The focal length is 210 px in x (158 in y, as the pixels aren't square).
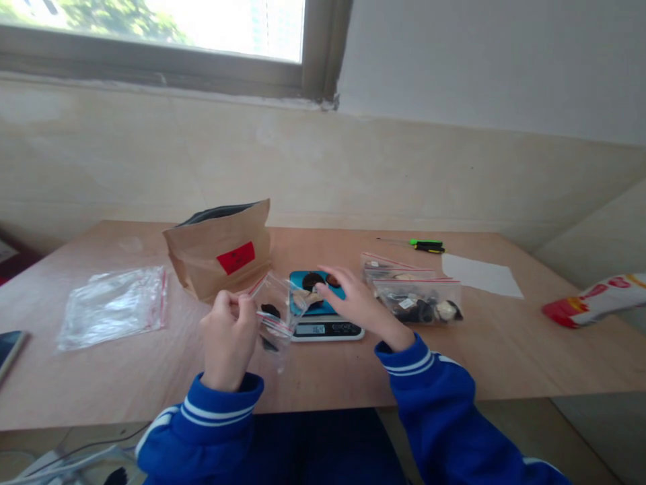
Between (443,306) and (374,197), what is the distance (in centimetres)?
37.8

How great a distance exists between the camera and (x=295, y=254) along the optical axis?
0.531 metres

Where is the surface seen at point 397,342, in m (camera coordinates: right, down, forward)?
(0.086, 0.154, 0.249)

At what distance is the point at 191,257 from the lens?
0.314m

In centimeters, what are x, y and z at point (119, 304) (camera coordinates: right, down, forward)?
(-35.4, 14.2, 36.5)

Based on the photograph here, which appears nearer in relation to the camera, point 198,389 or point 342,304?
point 198,389

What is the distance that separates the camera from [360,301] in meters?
0.280

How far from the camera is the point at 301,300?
373 millimetres

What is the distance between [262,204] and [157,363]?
0.349 meters

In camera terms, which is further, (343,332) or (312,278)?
(312,278)

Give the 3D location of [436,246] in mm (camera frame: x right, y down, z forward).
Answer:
(327, 16, 625)

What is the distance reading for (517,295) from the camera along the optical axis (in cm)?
49.4

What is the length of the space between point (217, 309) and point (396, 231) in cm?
57.4

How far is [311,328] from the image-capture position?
1.192 ft

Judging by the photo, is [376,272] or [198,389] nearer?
[198,389]

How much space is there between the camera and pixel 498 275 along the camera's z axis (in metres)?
0.544

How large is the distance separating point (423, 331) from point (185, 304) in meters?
0.438

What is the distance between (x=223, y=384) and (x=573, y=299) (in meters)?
0.607

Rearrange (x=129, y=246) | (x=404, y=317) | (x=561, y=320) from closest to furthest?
(x=404, y=317) → (x=561, y=320) → (x=129, y=246)

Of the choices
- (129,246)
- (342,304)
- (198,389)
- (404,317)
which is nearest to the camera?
(198,389)

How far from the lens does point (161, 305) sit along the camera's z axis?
1.241 feet

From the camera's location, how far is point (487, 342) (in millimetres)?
393

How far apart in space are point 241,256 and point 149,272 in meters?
0.216
